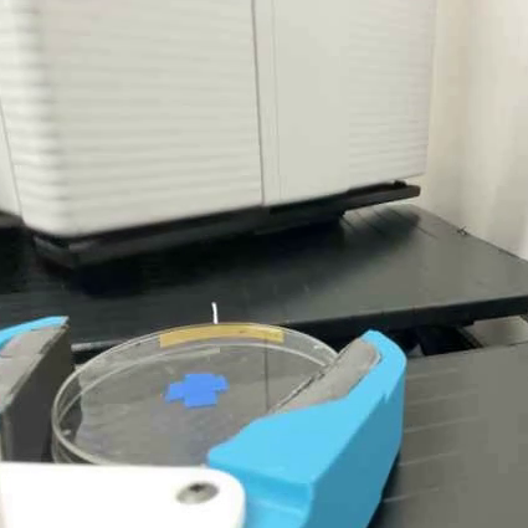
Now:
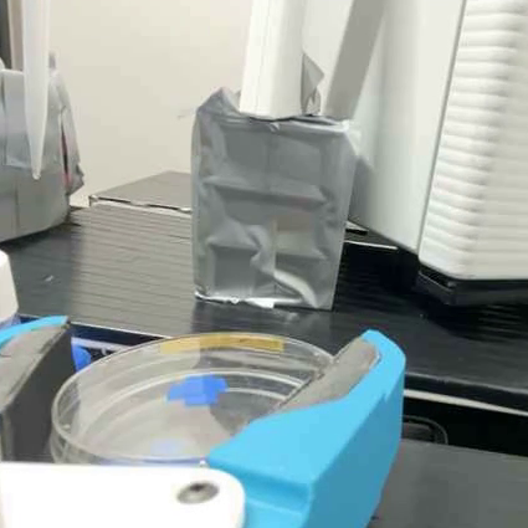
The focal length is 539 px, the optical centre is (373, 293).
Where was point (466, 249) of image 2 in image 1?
[61, 199]
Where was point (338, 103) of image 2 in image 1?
out of view
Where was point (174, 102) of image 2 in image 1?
out of view
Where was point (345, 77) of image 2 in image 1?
out of view
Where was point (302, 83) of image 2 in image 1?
out of view
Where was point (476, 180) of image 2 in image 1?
[42, 119]
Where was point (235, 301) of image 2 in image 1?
out of view
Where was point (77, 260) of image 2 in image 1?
out of view
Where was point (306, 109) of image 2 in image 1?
out of view
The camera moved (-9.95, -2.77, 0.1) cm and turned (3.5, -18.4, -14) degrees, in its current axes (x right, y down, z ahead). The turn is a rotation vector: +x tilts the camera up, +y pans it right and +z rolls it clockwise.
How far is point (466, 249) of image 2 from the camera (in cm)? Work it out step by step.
Match in image 1: (61, 199)
Lens distortion: small
Corrected for the turn = (61, 199) rotated by (-3.5, 18.4, 14) degrees = (286, 197)
Shift in x = 286 - 466 = -180 px
Pixels from centre = 286 - 373 = -87 px
Depth = (focal length × move right - pixels from centre × move ahead) / shift = (539 × (-9.95) - (-87) × 0.1) / (-180) = (-5363.05 - (-8.7)) / (-180) = -5354.35 / (-180) = 29.7 cm
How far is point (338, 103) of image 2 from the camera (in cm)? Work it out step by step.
Match in image 1: out of view, so can't triangulate
Depth by eye ≈ 42.4 cm
